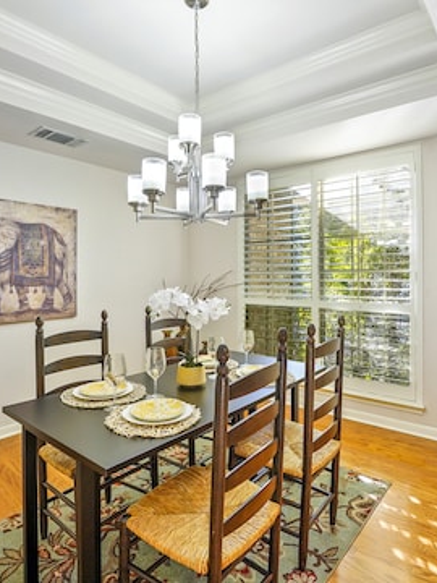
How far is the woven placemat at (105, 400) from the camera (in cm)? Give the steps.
Edges: (59, 397), (146, 392)
True size: about 39.2 cm
Apparent size = sqrt((146 - 59)^2 + (397 - 392)^2) = 87 px
Focal length: about 400 px
Depth = focal length * true size / apparent size = 400 * 39.2 / 87 = 180.2 cm
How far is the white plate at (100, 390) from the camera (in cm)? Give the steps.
Edges: (72, 390), (133, 390)
True size: about 28.8 cm
Apparent size = 133 - 72 = 61 px
Depth = focal length * true size / apparent size = 400 * 28.8 / 61 = 188.9 cm
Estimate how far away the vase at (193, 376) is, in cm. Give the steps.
Edges: (175, 376), (206, 376)
True size: about 15.3 cm
Apparent size = 206 - 175 = 31 px
Depth = focal length * true size / apparent size = 400 * 15.3 / 31 = 197.4 cm
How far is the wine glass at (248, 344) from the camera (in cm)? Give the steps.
Edges: (248, 328), (248, 362)
True size: about 20.7 cm
Apparent size = 362 - 328 = 34 px
Depth = focal length * true size / apparent size = 400 * 20.7 / 34 = 243.5 cm
